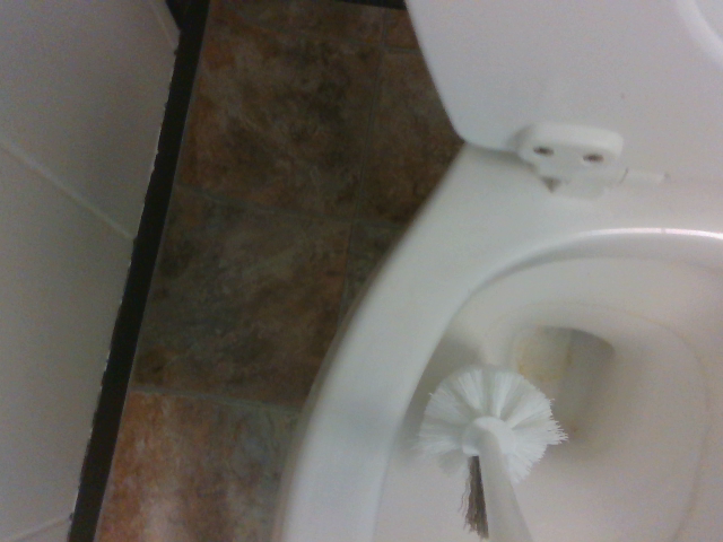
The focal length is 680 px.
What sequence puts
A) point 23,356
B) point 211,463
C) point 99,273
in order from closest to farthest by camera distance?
point 23,356 → point 99,273 → point 211,463

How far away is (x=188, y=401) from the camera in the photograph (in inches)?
25.72

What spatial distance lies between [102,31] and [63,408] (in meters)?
0.273

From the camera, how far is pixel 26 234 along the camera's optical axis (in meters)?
0.418

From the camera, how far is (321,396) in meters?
0.299

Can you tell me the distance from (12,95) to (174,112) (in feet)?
0.835

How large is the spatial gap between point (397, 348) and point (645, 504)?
10.23 inches

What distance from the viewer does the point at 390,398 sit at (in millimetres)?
298

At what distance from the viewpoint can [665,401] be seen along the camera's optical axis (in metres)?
0.487

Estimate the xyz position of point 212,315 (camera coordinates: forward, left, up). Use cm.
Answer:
(66.5, 14.6, -5.1)

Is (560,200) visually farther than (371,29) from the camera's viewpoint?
No

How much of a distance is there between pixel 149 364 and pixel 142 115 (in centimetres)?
23.5

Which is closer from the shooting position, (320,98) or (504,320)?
(504,320)

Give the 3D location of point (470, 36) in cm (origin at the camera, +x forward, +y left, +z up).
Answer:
(21.4, -3.3, 7.0)

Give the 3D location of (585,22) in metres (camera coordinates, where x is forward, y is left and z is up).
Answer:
(0.202, -0.065, 0.071)

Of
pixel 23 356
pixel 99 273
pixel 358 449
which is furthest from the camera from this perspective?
pixel 99 273

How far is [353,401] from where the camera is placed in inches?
11.69

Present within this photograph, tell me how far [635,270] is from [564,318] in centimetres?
9.0

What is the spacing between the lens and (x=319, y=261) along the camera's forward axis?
2.232 ft

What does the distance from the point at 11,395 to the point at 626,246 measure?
0.373 metres

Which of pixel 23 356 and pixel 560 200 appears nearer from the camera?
pixel 560 200

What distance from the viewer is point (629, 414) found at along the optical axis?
0.499 m

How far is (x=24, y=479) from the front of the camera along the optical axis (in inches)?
18.55
